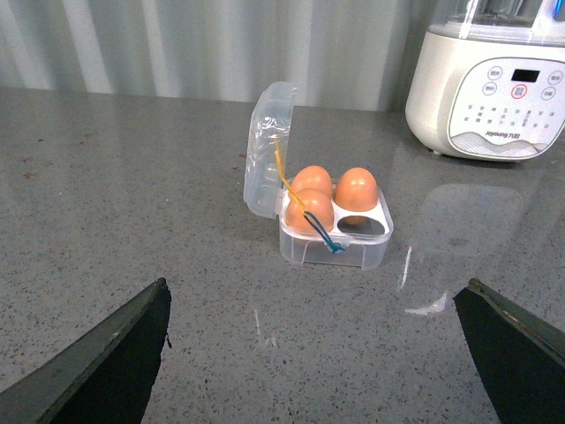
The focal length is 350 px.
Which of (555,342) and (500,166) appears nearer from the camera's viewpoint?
(555,342)

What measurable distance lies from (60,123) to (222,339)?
0.547 metres

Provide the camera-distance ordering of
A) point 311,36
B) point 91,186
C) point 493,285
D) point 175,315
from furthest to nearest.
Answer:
1. point 311,36
2. point 91,186
3. point 493,285
4. point 175,315

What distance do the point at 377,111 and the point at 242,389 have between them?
664 mm

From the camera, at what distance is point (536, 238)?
14.38 inches

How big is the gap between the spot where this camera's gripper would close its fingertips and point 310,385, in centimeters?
14.3

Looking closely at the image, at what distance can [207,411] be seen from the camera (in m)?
0.201

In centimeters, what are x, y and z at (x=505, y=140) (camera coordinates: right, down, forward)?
(30.7, -10.5, 48.0)

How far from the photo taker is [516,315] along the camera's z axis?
8.2 centimetres

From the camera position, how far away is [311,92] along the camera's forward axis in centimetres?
74.0

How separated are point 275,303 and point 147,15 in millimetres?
663

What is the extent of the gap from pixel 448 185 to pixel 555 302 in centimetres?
20.6

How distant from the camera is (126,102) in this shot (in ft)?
2.353

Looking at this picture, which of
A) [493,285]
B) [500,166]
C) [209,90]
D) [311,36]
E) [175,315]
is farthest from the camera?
[209,90]

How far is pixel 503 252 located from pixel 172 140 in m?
0.469

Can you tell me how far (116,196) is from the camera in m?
0.397

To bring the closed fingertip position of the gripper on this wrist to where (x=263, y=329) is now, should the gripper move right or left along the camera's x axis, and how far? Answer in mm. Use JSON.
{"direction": "left", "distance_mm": 22}

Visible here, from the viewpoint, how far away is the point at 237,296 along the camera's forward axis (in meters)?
0.277

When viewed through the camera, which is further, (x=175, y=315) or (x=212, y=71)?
(x=212, y=71)

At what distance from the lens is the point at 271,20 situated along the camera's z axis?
0.674 metres

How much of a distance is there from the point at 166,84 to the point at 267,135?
0.574m

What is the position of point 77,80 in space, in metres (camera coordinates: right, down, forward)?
(-0.443, -0.295, 0.755)

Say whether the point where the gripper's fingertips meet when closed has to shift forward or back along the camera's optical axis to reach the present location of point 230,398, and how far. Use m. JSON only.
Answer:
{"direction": "forward", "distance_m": 0.106}

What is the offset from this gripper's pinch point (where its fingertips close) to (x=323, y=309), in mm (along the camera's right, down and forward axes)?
(23, 49, 168)

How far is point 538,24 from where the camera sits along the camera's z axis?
0.448 m

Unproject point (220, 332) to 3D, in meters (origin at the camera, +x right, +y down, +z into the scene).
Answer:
(-0.043, 0.081, 0.247)

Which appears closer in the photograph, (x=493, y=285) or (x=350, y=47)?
(x=493, y=285)
